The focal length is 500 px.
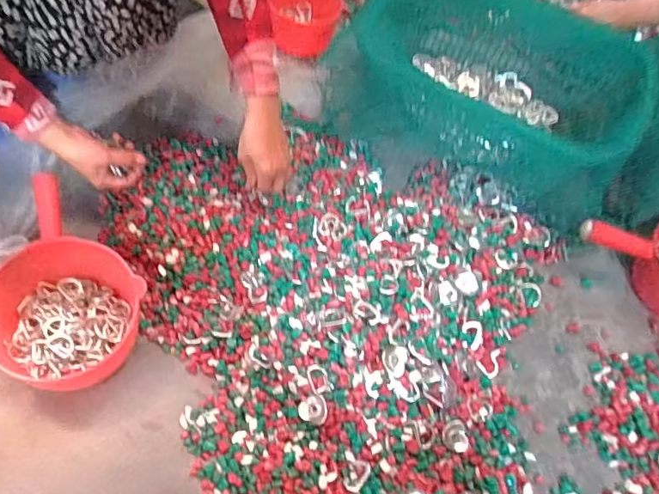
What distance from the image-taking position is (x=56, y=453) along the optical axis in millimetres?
555

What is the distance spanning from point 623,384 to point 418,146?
481 mm

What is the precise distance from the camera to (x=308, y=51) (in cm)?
97.8

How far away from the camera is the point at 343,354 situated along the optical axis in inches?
25.24

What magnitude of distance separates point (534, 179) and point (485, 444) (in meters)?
0.45

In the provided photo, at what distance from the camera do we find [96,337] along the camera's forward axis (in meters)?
0.64

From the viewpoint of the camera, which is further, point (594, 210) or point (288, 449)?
point (594, 210)

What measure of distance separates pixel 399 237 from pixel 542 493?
1.290 ft

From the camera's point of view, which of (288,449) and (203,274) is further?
(203,274)

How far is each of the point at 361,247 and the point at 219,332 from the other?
0.823 ft

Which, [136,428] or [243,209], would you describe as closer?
[136,428]

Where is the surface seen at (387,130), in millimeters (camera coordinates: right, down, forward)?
(98, -206, 899)

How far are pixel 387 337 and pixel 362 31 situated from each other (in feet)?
1.65

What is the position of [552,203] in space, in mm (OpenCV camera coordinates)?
(369, -72, 879)

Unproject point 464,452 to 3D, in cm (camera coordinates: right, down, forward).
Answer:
(17.1, 26.5, 65.4)

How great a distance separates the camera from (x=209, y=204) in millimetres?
755

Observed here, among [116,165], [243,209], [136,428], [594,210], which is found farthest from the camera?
[594,210]

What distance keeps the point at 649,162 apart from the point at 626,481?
49.6cm

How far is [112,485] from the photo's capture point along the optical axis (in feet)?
1.80

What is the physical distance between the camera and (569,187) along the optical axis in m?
0.87

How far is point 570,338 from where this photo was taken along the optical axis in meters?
0.78

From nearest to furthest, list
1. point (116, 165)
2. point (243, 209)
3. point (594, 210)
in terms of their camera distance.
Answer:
point (116, 165) < point (243, 209) < point (594, 210)

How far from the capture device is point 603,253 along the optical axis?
0.85 m
